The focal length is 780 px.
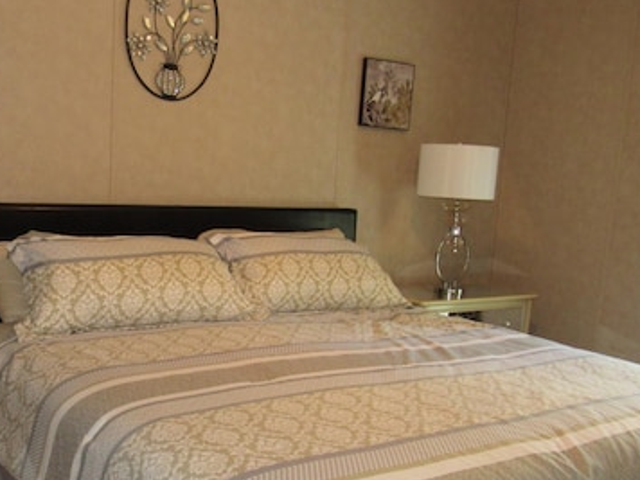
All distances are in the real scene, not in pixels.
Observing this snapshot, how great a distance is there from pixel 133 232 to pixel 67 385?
1.28 m

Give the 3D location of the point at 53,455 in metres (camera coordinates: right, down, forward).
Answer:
(-0.69, 0.55, 1.90)

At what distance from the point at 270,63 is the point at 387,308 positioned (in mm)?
1290

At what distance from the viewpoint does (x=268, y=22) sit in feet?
12.3

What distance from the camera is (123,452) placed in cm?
167

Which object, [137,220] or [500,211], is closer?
[137,220]

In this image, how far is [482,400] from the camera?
7.06 feet

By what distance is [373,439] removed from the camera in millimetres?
1739

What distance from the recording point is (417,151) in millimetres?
4450

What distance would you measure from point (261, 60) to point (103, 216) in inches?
44.6

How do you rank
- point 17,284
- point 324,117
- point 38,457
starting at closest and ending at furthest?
point 38,457 < point 17,284 < point 324,117

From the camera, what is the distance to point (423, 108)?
444cm

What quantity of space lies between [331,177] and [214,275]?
1328 millimetres

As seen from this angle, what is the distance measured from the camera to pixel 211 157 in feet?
11.8

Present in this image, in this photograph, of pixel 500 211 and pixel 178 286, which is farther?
pixel 500 211

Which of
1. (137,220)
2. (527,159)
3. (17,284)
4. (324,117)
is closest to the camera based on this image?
(17,284)

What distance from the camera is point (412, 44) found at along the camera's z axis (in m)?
4.33

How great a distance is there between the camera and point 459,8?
14.8 ft

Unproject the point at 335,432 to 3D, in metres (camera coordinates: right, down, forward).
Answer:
(0.03, 0.44, 1.76)

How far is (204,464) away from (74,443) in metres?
0.47

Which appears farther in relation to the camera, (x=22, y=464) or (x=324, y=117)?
(x=324, y=117)

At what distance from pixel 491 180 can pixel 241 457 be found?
9.26ft

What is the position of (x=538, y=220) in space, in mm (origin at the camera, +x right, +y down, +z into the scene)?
(1235, -103, 4650)
